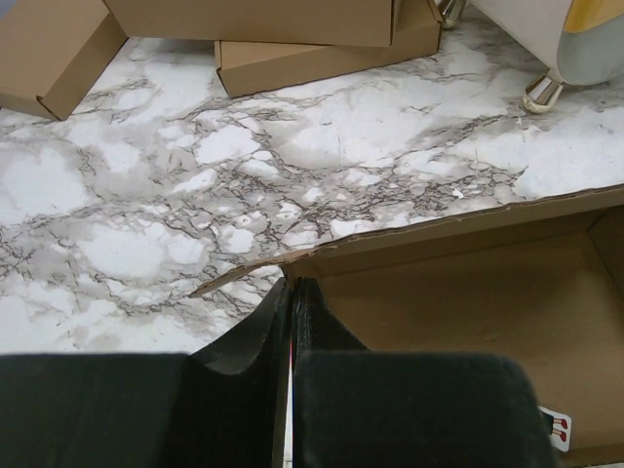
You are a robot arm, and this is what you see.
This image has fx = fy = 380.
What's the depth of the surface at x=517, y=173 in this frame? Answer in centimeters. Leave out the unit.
29.1
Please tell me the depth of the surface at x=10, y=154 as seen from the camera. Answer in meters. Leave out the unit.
0.377
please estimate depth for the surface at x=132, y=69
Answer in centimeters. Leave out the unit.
40.4
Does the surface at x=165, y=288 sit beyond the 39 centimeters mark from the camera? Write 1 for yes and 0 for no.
0
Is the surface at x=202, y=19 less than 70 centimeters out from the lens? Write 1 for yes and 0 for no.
1
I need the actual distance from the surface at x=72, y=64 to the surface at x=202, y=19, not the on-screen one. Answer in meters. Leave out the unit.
0.150
